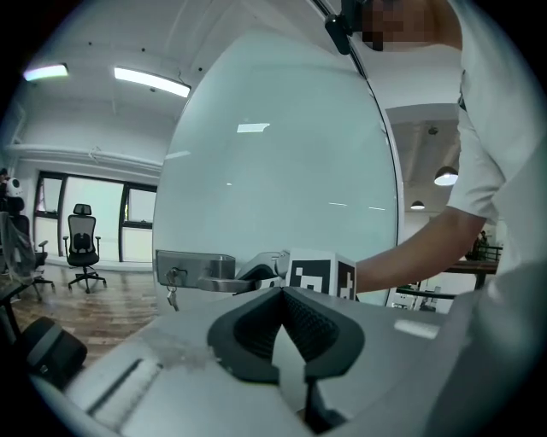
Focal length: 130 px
Does the point at 311,287 appear closer to the camera than the point at 221,271 in this picture? -> yes
what is distance of the point at 342,288 to the camera
Answer in centimeters. Digits only. -> 12.5
Less than 12 centimetres between the lens and the point at 233,288? -> no
Depth reading at the point at 205,282 (centimeters)? Digits only. -> 18.2
Guess how far the point at 299,280 is from the lens. Answer in centimeters. Digits only. -> 14.0
Check: the point at 302,262 nearer than 20 centimetres to camera? -> yes
